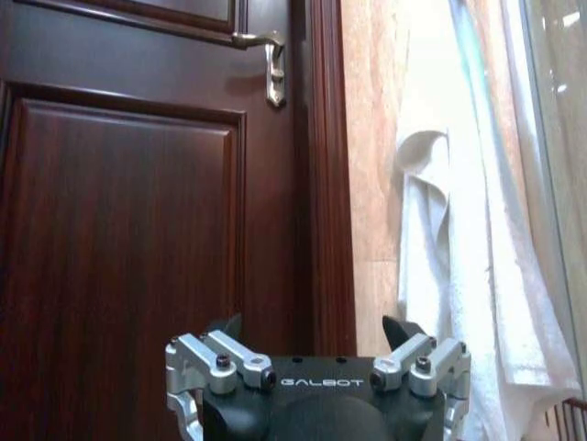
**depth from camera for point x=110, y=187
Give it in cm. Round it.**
57

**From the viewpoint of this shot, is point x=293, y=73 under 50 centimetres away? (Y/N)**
N.

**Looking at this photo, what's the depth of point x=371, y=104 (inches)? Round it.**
26

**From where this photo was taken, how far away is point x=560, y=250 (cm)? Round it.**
69

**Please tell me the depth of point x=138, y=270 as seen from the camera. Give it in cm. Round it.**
56

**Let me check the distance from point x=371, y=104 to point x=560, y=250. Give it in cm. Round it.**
51

